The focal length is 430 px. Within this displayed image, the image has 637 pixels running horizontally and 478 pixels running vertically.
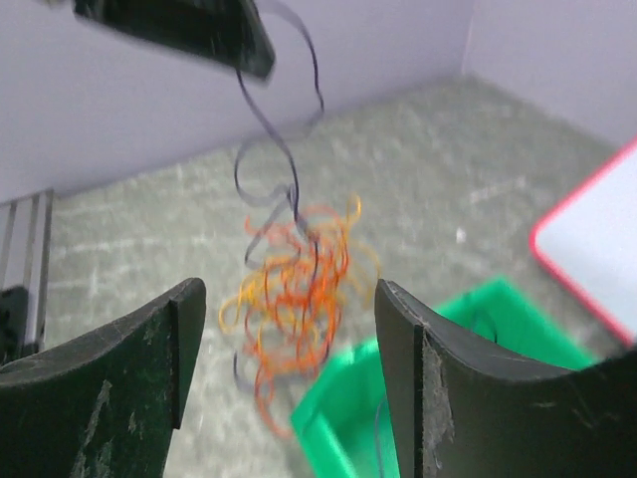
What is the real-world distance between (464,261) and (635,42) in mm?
339

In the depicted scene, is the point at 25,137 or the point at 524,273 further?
the point at 25,137

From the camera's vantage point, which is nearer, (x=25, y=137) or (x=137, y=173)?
(x=25, y=137)

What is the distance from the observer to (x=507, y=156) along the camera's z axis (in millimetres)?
566

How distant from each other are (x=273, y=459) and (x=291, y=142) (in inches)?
17.61

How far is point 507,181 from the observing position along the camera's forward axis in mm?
529

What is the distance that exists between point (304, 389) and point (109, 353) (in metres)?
0.292

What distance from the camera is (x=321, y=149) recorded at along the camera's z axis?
622 mm

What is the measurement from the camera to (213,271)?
46.2cm

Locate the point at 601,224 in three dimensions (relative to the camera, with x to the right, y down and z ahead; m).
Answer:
(0.250, -0.013, 0.387)

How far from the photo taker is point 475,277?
0.424 metres

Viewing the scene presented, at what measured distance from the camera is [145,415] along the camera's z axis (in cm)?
9.5

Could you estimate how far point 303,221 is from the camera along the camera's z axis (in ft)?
1.666

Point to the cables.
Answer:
(299,288)

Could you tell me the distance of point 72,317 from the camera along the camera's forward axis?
1.417 ft

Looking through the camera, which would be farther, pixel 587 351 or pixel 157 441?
pixel 587 351

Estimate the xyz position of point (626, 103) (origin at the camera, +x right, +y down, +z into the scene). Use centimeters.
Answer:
(37.8, -16.7, 53.6)

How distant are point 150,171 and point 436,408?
0.642m
